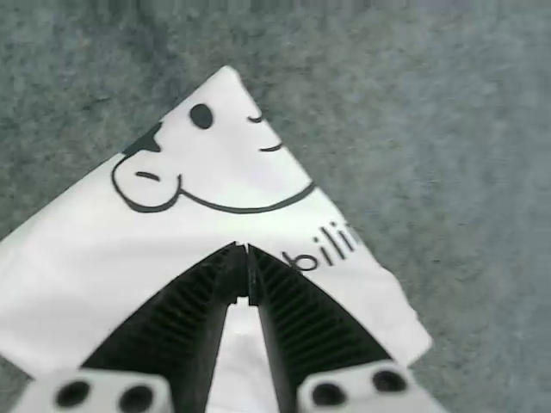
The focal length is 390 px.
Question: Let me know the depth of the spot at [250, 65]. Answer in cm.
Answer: Its depth is about 18.5 centimeters.

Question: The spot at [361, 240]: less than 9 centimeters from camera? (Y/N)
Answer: N.

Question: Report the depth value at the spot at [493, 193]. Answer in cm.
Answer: 21.7 centimeters or so.

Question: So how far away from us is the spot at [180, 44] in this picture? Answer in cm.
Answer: 17.8 centimeters, roughly.

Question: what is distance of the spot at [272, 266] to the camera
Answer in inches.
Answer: Estimated at 4.7 inches.

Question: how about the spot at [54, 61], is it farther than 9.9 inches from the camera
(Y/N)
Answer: N.

